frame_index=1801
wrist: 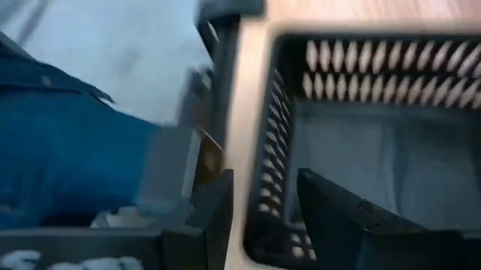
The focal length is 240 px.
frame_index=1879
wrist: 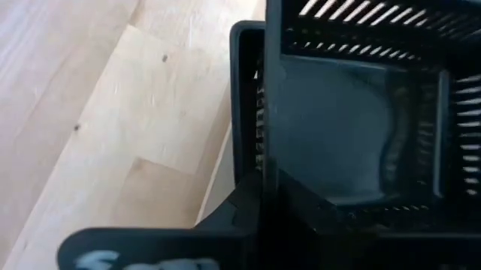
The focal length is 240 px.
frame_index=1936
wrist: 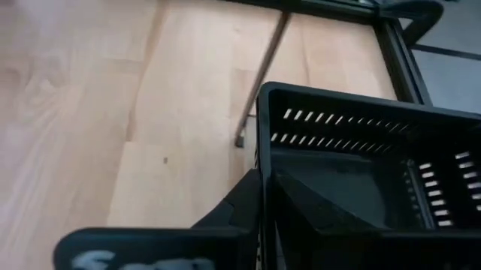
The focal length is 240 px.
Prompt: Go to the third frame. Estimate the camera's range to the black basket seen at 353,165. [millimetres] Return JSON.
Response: {"result_mm": 184}

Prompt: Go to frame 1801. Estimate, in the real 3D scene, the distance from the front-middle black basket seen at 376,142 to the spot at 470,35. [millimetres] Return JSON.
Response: {"result_mm": 69}

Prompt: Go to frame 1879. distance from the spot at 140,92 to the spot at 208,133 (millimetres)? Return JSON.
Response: {"result_mm": 60}

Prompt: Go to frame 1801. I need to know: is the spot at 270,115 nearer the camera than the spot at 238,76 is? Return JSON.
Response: {"result": true}

